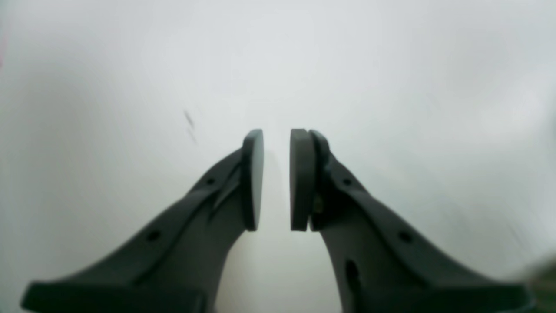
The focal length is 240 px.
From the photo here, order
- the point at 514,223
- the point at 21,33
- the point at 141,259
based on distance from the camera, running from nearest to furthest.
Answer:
the point at 141,259 < the point at 514,223 < the point at 21,33

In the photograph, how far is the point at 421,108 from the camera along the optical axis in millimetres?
159

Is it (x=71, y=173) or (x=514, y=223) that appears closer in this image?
(x=514, y=223)

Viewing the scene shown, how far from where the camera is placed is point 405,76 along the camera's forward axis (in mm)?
166

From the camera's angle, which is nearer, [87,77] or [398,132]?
[398,132]

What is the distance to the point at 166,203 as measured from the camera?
0.549 ft

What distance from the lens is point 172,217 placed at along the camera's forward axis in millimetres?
67

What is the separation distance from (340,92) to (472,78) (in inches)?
3.43

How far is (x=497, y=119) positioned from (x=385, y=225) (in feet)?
0.464

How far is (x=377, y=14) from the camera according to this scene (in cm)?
18.2

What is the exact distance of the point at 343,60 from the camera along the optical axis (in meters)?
0.178

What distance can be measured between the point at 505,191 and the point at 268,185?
0.469 ft

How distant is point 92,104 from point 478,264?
31.1 cm

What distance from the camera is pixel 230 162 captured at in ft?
0.312

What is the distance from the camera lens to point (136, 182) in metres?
0.178

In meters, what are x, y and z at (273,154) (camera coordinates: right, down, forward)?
(-0.007, -0.003, 0.167)

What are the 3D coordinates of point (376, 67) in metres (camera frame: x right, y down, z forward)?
(0.068, -0.067, 0.172)

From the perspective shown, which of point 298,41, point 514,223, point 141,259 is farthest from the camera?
point 298,41

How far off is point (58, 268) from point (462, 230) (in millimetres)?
272

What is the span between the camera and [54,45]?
0.246m

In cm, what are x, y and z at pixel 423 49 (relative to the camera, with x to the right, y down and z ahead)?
(10.1, -7.9, 16.9)

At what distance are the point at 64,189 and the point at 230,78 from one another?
0.525ft
